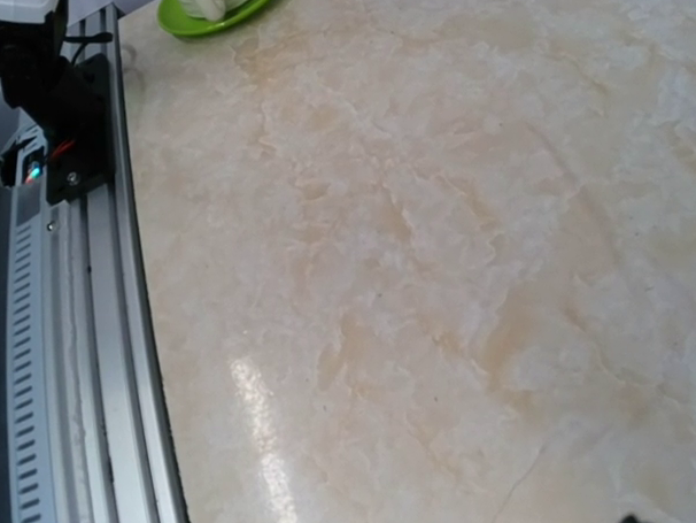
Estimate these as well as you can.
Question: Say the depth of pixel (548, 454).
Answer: 28.6 cm

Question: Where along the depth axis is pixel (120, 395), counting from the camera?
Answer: 37.5 cm

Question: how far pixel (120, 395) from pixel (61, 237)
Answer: 17.2 cm

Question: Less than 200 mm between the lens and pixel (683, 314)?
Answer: No

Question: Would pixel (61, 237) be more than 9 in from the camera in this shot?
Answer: Yes

